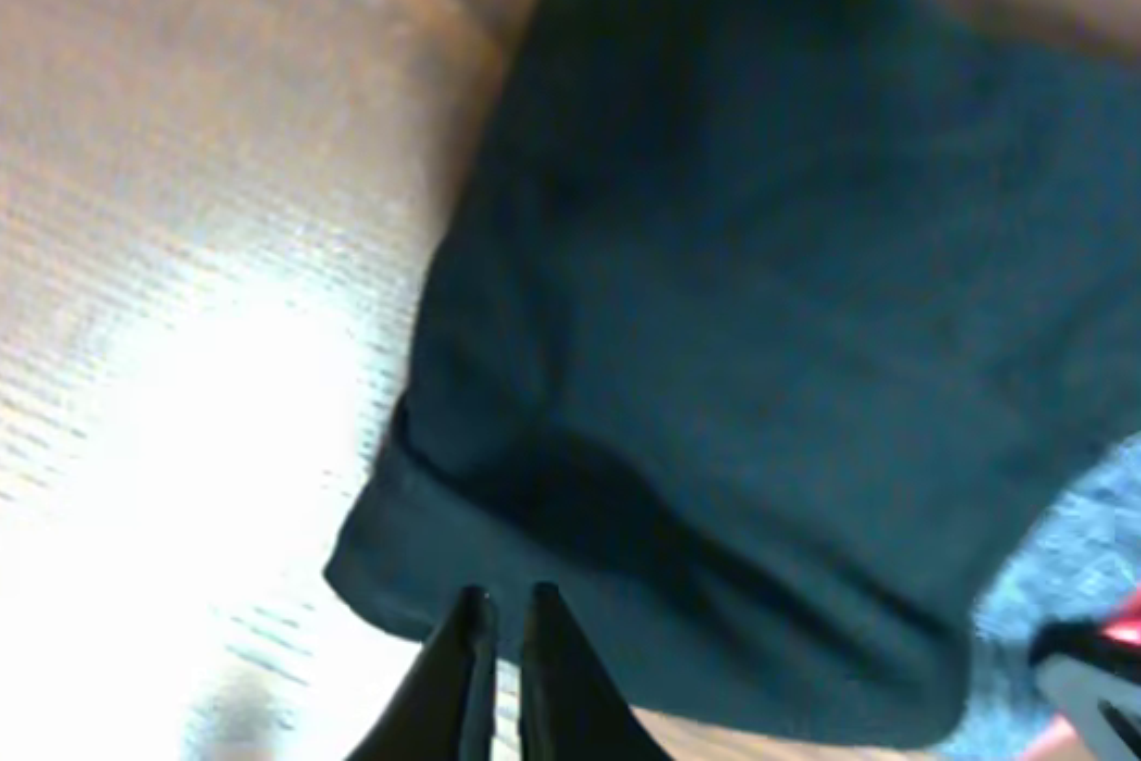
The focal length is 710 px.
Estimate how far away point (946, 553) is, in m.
0.196
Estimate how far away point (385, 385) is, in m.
0.186
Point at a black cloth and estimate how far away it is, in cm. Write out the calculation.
Pixel: (800, 322)
Edge pixels: (445, 239), (1090, 462)
Span in pixels = √((1090 − 445)² + (462 − 239)²) = 682 px
Actual span ≈ 18.4 cm
Depth = focal length × actual span / span in pixels = 710 × 18.4 / 682 = 19.2 cm
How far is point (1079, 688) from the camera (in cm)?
19.2
